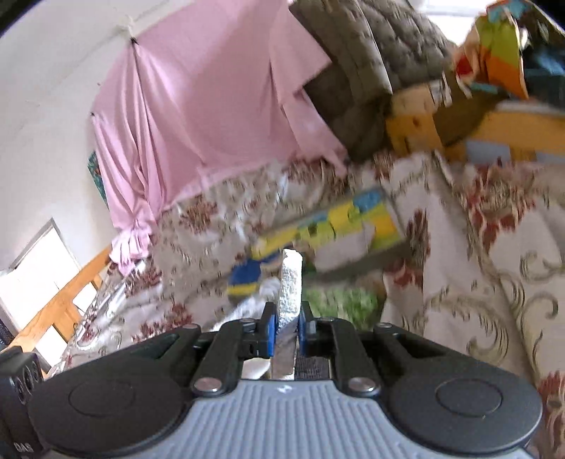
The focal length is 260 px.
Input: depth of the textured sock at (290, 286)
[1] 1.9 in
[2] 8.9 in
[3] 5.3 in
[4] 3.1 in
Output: [3] 5.3 in
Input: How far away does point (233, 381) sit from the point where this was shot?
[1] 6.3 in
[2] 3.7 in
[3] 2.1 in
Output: [3] 2.1 in
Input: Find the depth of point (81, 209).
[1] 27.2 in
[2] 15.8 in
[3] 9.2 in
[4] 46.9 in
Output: [4] 46.9 in
